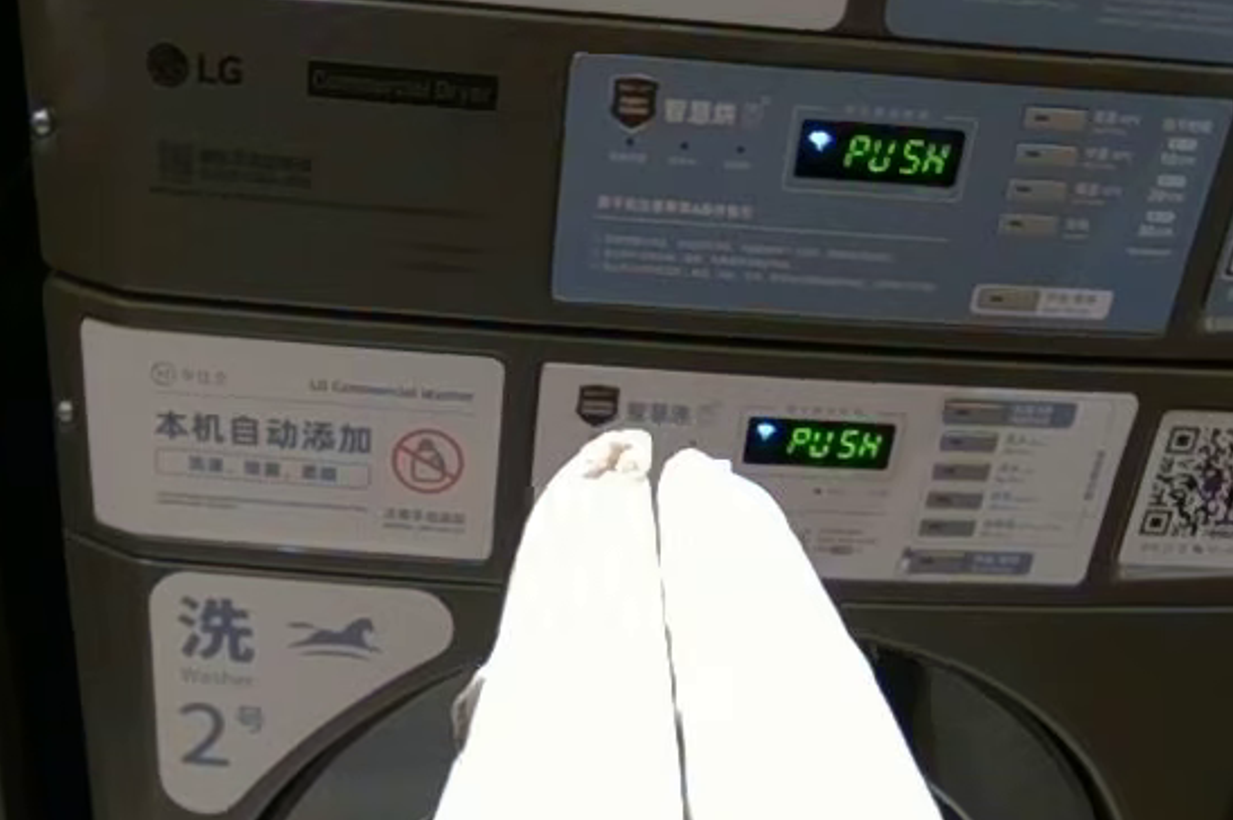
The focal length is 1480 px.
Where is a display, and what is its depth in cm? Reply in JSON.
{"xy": [850, 152], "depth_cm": 59.5}
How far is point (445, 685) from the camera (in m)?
0.748
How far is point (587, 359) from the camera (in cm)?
64.1
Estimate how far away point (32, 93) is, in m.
0.598
